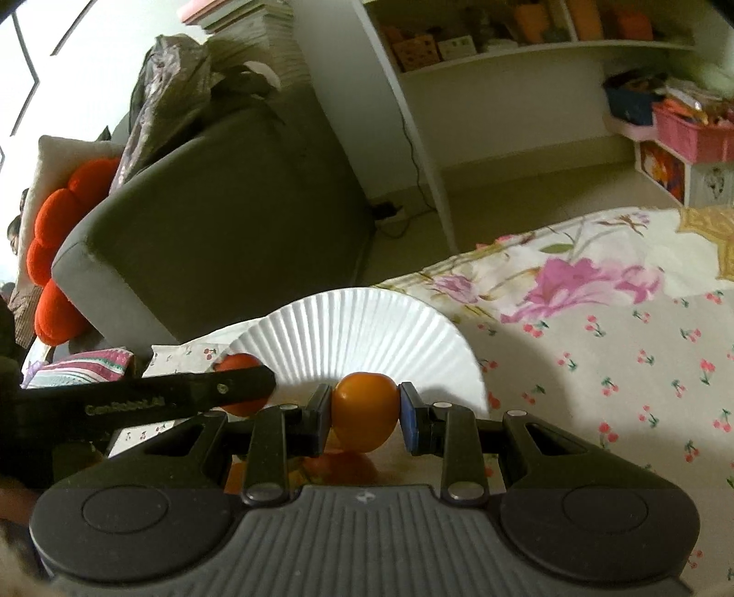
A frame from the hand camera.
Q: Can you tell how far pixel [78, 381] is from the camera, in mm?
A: Depth: 325 mm.
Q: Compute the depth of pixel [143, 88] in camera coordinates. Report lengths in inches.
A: It's 22.7 in away.
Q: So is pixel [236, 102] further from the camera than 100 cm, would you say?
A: no
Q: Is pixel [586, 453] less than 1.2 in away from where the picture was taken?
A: no
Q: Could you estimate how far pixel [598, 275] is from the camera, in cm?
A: Maybe 20.8 cm.
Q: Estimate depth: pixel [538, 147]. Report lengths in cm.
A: About 91.0 cm from the camera.
